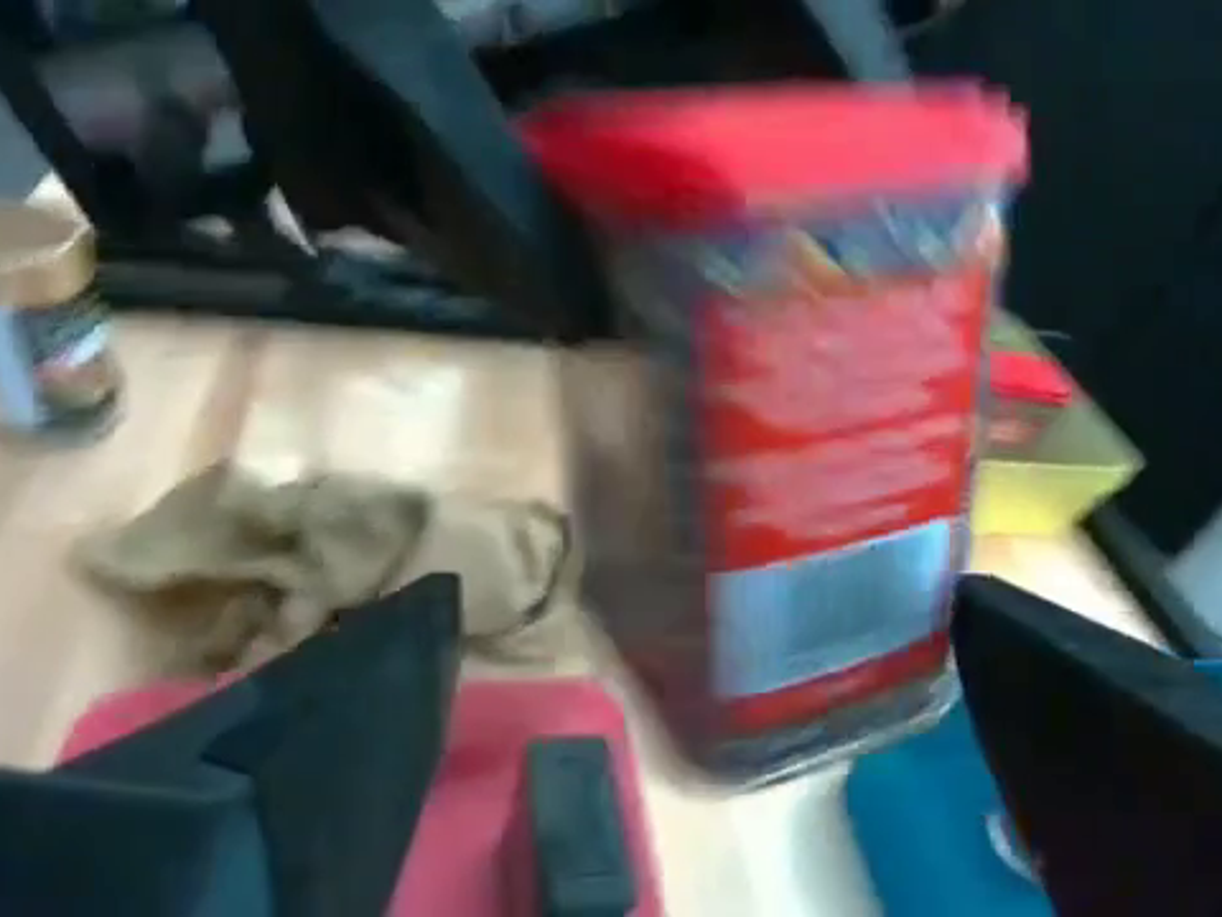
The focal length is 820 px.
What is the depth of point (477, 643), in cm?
34.9
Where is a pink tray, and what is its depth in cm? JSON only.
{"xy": [507, 711], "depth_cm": 31.4}
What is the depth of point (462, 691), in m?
0.306
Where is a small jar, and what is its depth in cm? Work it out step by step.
Location: (8, 253)
Opposite edges: (0, 203), (45, 433)
Size in pixels = √((45 − 0)² + (433 − 203)²) = 234 px
True size ≈ 11.1 cm
Depth = focal length × true size / size in pixels = 820 × 11.1 / 234 = 38.9 cm
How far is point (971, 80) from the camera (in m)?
1.116
